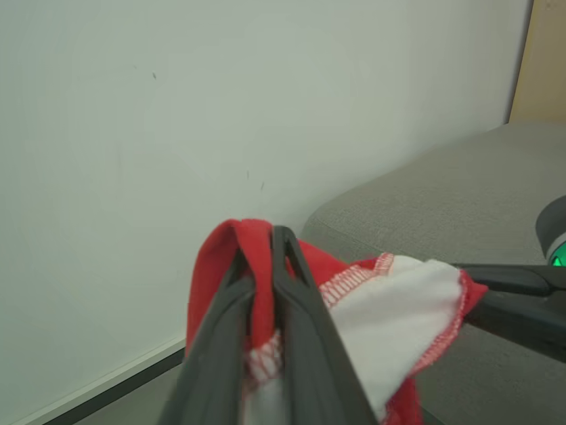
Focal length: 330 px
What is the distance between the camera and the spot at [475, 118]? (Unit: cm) The spot at [475, 118] sits about 127.2 cm away.
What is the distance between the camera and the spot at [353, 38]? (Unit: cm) The spot at [353, 38] sits about 75.5 cm away.
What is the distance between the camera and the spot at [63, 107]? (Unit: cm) The spot at [63, 107] sits about 44.9 cm away.
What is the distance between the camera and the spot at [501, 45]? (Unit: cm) The spot at [501, 45] sits about 120.4 cm away.
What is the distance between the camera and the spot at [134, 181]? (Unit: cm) The spot at [134, 181] sits about 54.2 cm away.
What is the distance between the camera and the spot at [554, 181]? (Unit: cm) The spot at [554, 181] sits about 66.2 cm away.
